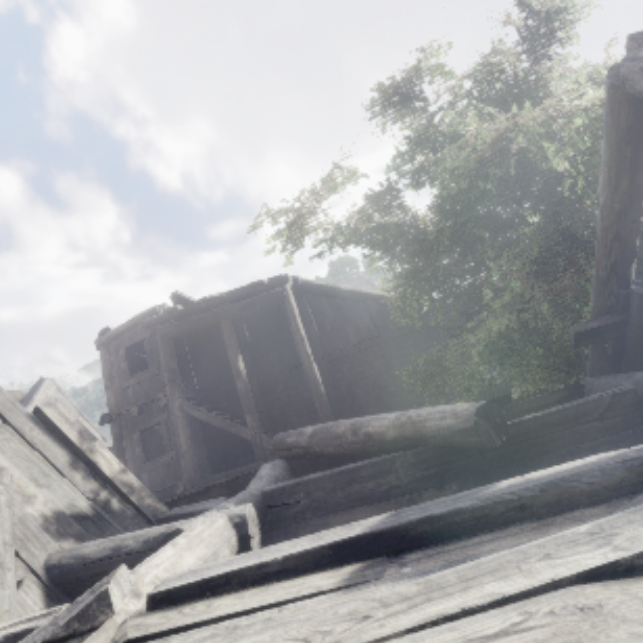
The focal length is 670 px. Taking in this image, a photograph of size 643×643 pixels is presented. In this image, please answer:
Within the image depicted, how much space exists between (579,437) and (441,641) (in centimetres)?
568

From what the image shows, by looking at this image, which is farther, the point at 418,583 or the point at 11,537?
the point at 11,537

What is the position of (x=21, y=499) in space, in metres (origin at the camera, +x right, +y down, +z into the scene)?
(-2.80, 1.59, 6.63)

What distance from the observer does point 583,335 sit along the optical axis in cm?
847

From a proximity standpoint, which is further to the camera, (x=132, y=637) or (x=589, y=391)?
(x=589, y=391)

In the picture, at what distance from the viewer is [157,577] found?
4.25m

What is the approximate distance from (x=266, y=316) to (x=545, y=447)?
1826 cm

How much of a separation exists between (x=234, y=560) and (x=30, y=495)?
3714 millimetres

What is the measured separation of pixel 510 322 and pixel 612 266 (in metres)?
3.37

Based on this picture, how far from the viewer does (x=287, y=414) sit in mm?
24373

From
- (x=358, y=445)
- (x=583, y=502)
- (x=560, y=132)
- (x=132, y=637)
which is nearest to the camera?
(x=132, y=637)

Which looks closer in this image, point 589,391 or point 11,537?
point 11,537

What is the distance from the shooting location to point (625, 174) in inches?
266

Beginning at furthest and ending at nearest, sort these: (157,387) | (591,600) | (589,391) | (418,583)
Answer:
(157,387) → (589,391) → (418,583) → (591,600)

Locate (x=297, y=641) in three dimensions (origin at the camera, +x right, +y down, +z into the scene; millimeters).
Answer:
(-84, 1063, 2536)

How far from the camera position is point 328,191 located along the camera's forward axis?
14.5 metres

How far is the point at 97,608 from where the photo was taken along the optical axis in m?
3.04

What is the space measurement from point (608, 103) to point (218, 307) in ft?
59.2

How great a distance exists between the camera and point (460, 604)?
7.80 ft

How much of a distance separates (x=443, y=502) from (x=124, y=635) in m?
1.69

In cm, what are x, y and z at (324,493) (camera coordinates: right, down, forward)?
(3, 175, 758)

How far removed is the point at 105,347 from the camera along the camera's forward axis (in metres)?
23.6

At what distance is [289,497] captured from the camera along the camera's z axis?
760 centimetres
